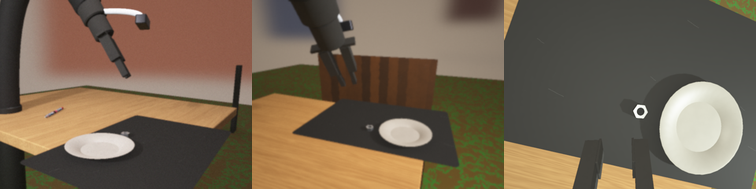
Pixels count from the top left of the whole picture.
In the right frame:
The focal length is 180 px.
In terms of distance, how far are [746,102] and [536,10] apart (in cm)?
36.5

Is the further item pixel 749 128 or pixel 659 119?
pixel 749 128

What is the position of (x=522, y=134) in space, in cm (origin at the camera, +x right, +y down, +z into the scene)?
(-14.6, 5.4, 24.5)

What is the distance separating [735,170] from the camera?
0.311 meters

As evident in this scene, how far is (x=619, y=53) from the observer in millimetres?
274

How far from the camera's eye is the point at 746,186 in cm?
31.5

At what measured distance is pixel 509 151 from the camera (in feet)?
0.793

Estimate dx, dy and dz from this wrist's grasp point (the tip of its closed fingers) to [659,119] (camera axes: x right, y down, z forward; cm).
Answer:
(5.5, 0.3, 16.0)

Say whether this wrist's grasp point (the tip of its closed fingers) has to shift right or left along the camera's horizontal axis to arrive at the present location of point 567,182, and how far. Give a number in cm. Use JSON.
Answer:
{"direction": "left", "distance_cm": 8.1}

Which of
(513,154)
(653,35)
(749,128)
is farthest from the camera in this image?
(749,128)

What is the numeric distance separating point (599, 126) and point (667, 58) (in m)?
0.152

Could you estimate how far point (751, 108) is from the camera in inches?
12.61

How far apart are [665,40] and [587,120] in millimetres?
174

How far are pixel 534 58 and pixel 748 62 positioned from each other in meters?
0.350

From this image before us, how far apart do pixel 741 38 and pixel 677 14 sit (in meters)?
0.125

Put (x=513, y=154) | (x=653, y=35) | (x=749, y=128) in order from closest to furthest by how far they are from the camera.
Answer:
(x=513, y=154) < (x=653, y=35) < (x=749, y=128)

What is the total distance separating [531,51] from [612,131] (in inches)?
6.31

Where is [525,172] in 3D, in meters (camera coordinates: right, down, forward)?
(-0.142, 0.106, 0.245)

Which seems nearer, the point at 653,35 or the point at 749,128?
the point at 653,35

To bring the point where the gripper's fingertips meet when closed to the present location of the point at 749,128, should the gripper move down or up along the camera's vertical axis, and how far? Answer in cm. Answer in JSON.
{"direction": "down", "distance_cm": 2.4}

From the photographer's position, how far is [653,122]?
28.3 cm

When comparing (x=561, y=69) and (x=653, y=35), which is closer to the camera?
(x=561, y=69)

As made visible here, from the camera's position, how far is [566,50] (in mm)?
258

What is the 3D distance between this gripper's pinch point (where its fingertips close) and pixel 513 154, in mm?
194

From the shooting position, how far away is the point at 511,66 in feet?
0.799

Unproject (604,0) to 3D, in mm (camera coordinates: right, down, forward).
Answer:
(-39, -141, 270)

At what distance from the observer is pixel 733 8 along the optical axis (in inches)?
44.72
